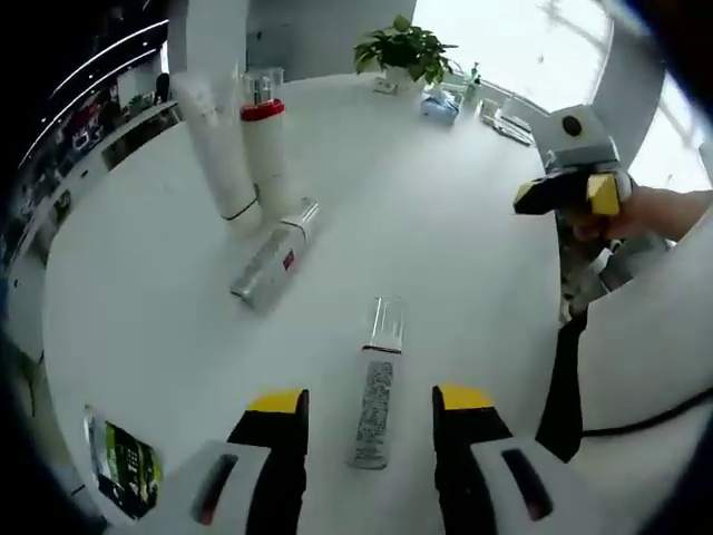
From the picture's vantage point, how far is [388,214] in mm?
266

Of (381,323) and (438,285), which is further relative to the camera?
(438,285)

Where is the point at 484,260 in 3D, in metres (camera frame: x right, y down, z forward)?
(0.133, -0.026, 0.245)

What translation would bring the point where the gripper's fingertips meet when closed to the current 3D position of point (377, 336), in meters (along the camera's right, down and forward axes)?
(0.010, -0.013, 0.039)

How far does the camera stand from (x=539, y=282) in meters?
0.24

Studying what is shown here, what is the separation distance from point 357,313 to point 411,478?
143 mm

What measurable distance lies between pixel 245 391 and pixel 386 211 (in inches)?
9.27

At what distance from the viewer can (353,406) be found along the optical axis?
0.15 metres

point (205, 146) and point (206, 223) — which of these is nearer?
point (205, 146)

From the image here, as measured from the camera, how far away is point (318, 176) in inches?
11.66

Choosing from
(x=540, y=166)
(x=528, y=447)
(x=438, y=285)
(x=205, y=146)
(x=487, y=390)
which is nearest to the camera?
(x=528, y=447)

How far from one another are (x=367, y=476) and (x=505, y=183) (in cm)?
48.5

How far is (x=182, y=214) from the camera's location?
0.24 metres

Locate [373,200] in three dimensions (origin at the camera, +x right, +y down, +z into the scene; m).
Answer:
(0.008, -0.102, 0.278)

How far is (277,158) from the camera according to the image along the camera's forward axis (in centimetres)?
19.7

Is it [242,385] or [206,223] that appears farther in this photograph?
[206,223]

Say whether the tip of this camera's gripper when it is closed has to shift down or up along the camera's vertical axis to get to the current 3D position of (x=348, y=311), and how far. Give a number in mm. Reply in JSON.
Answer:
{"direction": "up", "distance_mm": 27}

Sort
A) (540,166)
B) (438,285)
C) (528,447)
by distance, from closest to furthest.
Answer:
(528,447) < (438,285) < (540,166)

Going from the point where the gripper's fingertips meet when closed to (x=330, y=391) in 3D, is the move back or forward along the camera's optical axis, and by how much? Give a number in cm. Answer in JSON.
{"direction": "forward", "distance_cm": 3.4}

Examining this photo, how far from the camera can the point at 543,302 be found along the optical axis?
0.22m

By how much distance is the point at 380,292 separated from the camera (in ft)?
0.68

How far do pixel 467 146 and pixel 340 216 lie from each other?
398 millimetres

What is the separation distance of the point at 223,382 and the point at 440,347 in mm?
181

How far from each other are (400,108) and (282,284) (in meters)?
0.65

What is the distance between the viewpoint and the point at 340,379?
0.16 m

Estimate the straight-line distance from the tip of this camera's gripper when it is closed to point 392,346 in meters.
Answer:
0.04

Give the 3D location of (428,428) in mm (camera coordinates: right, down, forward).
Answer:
(46, 109, 148)
